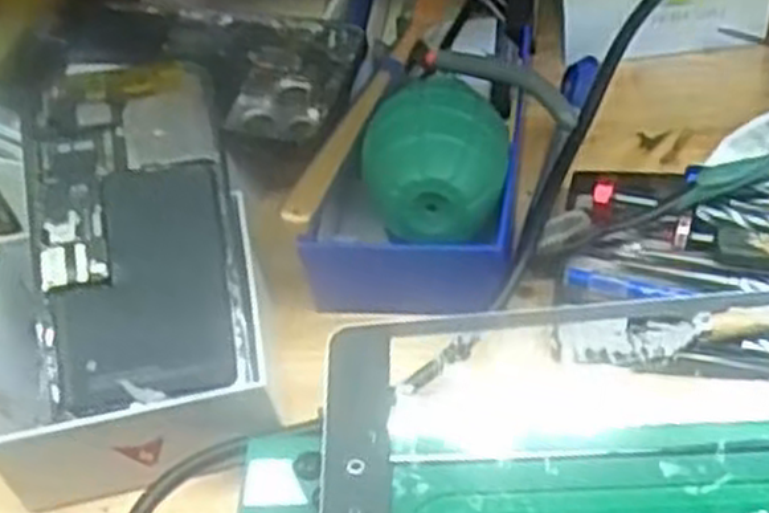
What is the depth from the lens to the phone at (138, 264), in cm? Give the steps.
Edge pixels: (109, 67), (154, 401)
Physical size parallel to the image plane ≈ 13.6 cm
Apparent size = √((154 - 109)² + (401 - 67)²) = 337 px
Focal length ≈ 1060 px
Distance = focal length · physical size / apparent size = 1060 · 13.6 / 337 = 42.8 cm
